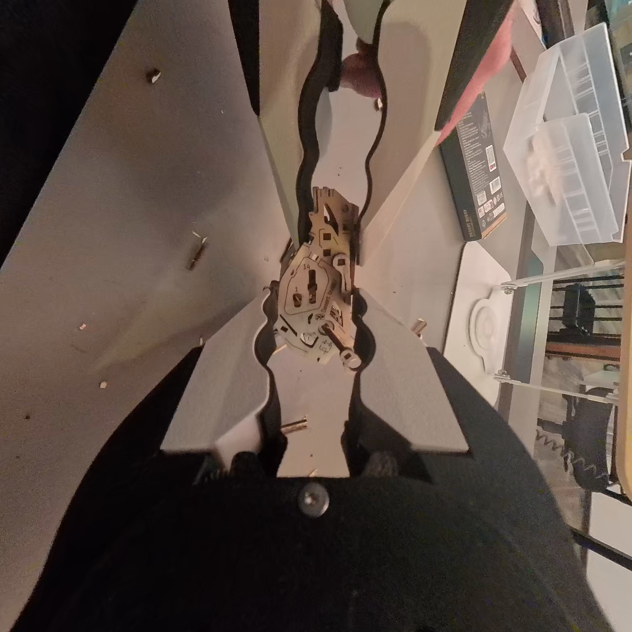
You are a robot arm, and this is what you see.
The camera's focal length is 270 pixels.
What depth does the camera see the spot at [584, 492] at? Around 3117 mm.
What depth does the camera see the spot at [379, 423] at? Around 68 mm.
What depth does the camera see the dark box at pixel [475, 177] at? Around 341 mm.
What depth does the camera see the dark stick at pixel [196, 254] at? Around 177 mm.
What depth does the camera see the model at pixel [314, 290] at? Around 142 mm.
